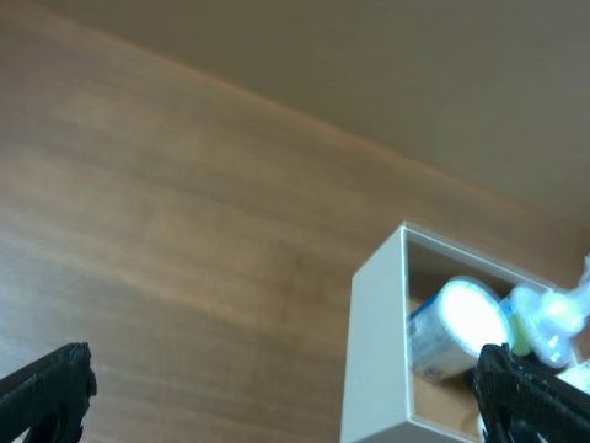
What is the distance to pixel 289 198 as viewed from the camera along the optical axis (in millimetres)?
505

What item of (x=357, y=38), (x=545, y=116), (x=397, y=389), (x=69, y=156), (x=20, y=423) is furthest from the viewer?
(x=545, y=116)

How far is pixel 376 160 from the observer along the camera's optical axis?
63.3 centimetres

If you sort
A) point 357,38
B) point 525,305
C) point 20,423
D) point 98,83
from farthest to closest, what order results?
point 357,38
point 98,83
point 525,305
point 20,423

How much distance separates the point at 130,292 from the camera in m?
0.355

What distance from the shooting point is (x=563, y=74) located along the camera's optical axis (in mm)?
552

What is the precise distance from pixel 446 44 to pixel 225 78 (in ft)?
1.054

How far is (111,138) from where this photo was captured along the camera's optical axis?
459mm

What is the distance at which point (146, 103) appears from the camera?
518mm

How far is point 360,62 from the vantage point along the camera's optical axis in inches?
22.55

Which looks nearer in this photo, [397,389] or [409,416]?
[409,416]

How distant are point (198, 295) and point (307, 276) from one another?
123mm

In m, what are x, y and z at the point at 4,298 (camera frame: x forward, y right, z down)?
(0.312, -0.233, 0.062)

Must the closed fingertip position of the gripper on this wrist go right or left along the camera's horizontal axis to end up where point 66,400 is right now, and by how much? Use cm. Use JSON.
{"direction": "left", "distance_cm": 4.6}

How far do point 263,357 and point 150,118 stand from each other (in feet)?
1.083

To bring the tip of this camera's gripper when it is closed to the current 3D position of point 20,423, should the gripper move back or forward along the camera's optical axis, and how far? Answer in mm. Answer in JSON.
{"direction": "back", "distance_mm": 25}

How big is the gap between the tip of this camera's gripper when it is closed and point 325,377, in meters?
0.301

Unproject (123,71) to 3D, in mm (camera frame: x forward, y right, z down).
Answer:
(541, -236, -205)

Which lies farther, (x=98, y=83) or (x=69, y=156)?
(x=98, y=83)

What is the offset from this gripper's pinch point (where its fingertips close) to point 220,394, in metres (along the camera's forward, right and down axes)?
(0.234, -0.059, 0.110)

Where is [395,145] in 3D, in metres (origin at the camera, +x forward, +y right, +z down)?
(0.665, 0.166, -0.125)

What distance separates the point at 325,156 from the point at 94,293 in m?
0.364

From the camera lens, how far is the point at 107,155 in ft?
1.446

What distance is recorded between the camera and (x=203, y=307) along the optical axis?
37.1cm

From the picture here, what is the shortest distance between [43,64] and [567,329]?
0.648 meters

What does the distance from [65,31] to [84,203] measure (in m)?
0.315

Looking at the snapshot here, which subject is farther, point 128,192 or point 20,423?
point 128,192
